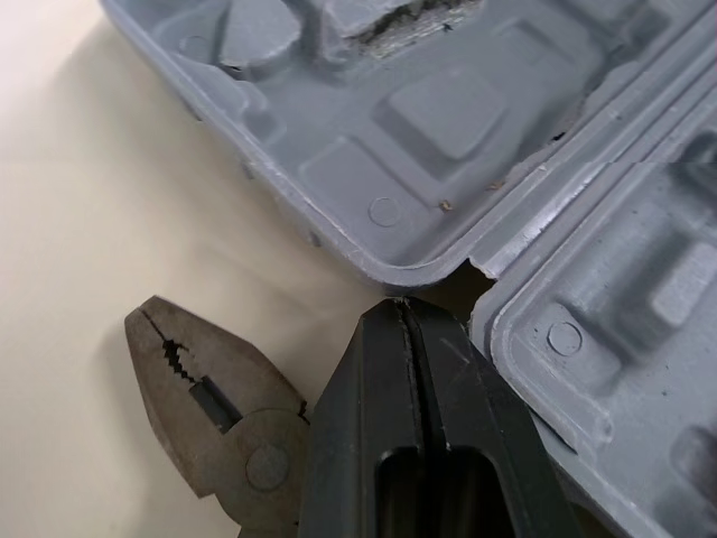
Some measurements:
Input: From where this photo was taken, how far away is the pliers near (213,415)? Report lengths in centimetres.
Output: Approximately 8.6 cm.
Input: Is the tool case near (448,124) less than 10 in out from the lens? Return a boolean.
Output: True
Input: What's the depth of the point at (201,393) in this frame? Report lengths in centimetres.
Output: Approximately 8.8 cm.
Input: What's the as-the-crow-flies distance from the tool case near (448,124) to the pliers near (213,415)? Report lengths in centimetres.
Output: Approximately 9.3 cm.
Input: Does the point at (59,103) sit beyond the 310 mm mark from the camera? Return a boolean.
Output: False
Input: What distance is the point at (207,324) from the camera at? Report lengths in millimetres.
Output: Approximately 96 mm.
